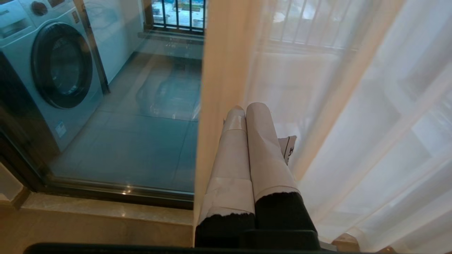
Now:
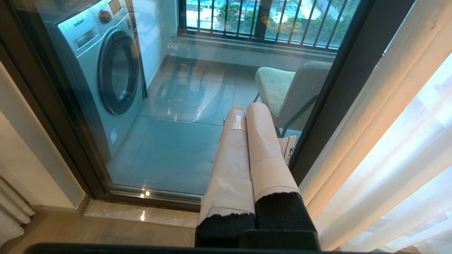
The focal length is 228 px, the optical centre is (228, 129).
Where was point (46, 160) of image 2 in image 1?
out of view
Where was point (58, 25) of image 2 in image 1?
out of view
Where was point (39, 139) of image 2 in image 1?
out of view
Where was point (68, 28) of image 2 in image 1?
out of view
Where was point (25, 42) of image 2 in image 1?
out of view
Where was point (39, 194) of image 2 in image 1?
out of view
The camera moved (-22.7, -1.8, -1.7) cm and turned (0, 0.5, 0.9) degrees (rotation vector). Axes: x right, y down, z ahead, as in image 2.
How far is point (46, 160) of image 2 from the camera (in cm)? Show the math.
In image 1: out of view, so can't triangulate
Depth by eye ≈ 88.9 cm
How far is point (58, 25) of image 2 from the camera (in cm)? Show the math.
In image 1: out of view, so can't triangulate
Depth by eye ≈ 60.5 cm
